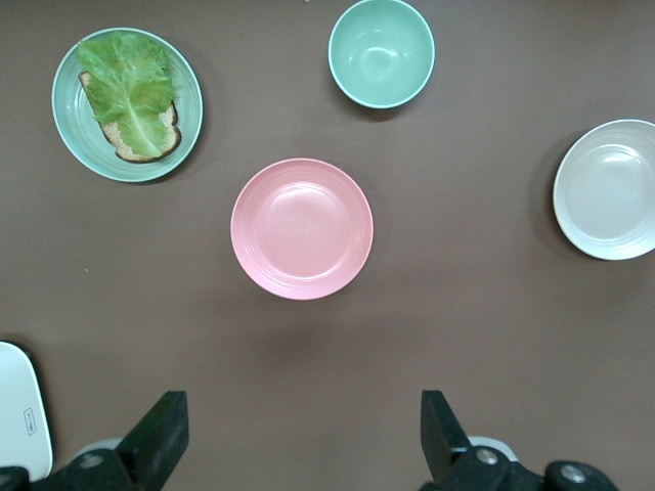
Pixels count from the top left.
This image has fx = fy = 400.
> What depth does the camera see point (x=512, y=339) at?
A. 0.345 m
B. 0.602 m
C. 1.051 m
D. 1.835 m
B. 0.602 m
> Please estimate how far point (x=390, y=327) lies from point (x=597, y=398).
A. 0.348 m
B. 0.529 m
A. 0.348 m
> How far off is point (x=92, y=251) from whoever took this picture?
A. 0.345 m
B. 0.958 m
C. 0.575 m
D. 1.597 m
C. 0.575 m
